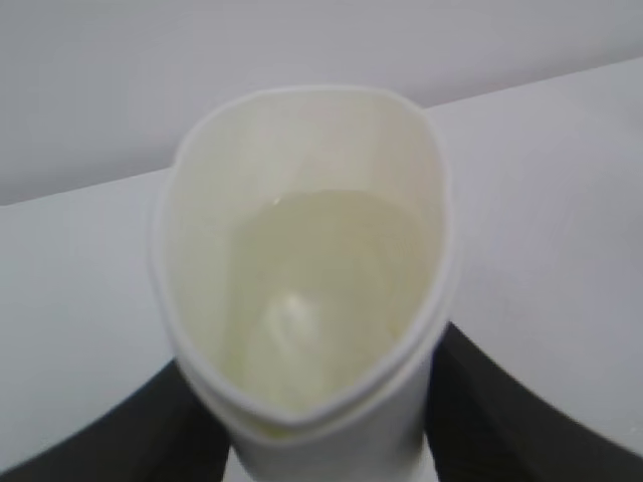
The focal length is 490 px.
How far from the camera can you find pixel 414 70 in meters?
0.420

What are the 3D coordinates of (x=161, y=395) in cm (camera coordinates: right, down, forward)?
(-2.8, 2.9, 8.5)

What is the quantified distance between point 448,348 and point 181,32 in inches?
12.45

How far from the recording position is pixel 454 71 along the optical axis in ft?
1.416

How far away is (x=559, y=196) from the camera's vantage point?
323 millimetres

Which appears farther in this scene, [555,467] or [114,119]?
[114,119]

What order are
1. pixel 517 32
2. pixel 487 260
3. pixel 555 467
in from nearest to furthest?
1. pixel 555 467
2. pixel 487 260
3. pixel 517 32

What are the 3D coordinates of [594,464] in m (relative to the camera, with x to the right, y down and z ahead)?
(0.034, 0.030, 0.062)

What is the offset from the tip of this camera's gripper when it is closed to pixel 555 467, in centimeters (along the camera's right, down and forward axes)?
(2.7, -0.3, -5.8)

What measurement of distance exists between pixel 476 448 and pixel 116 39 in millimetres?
341

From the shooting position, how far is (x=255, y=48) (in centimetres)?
36.8

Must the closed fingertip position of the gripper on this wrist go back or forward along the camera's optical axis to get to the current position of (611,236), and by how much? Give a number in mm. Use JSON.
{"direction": "forward", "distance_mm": 175}

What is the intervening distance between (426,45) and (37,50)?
0.286m

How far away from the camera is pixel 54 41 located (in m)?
0.321

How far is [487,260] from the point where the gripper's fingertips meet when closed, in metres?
0.176

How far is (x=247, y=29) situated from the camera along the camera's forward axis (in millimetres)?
356

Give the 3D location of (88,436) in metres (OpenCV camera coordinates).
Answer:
(-0.035, 0.031, 0.073)

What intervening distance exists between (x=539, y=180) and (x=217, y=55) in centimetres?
24.4

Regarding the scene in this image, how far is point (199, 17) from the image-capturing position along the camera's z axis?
0.339 meters

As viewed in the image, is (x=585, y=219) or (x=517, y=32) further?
(x=517, y=32)

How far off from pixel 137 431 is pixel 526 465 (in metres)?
0.054

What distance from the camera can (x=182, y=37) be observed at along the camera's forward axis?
34.5cm

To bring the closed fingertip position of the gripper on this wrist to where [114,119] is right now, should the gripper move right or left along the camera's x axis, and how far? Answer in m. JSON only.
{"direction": "left", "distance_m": 0.159}

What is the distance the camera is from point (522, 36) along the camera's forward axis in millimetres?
432

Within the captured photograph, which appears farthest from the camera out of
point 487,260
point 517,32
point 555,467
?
point 517,32

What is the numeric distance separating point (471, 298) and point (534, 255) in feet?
0.184
